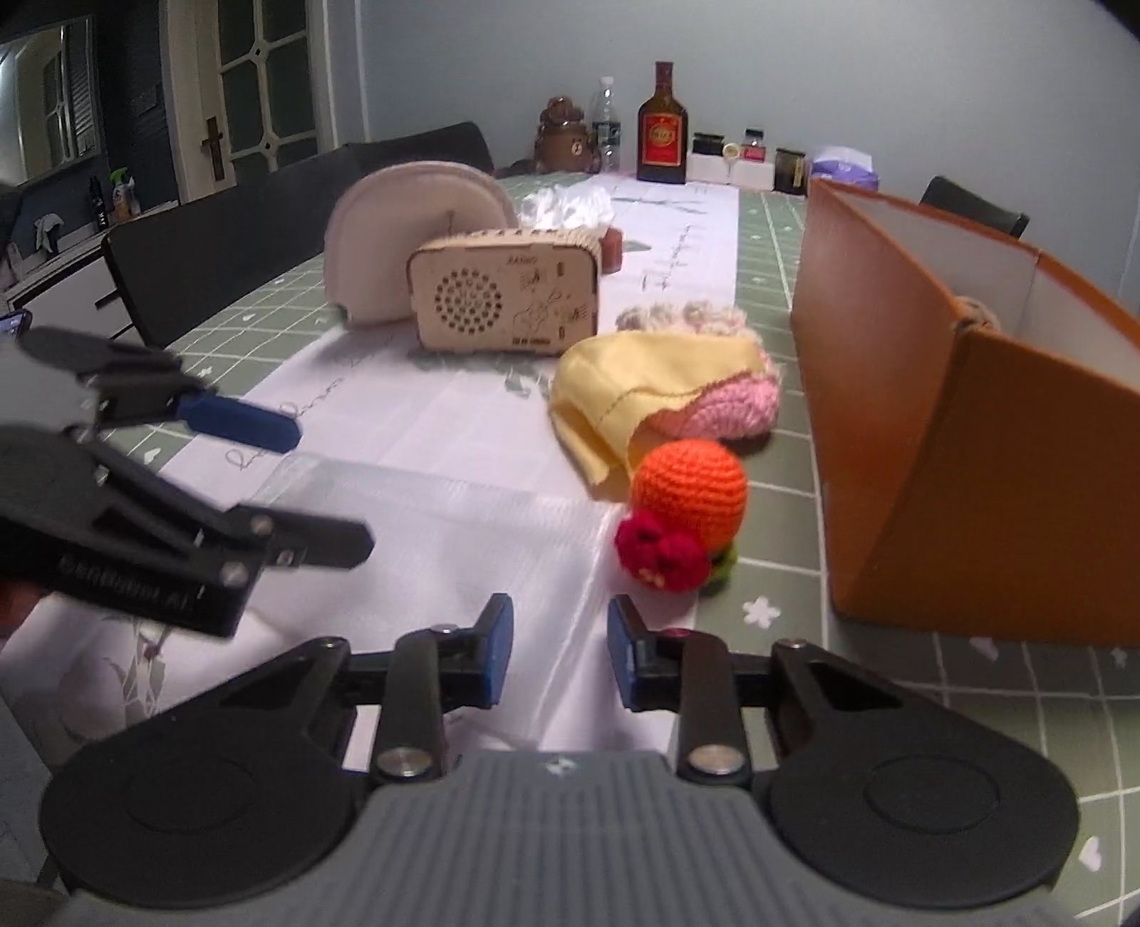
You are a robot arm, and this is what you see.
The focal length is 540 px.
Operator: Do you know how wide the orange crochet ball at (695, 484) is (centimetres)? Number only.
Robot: 3.9
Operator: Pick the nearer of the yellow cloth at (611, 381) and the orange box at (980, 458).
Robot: orange box
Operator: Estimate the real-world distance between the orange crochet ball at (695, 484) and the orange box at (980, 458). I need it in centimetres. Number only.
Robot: 9.2
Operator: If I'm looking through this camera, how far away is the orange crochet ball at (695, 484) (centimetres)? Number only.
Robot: 17.0
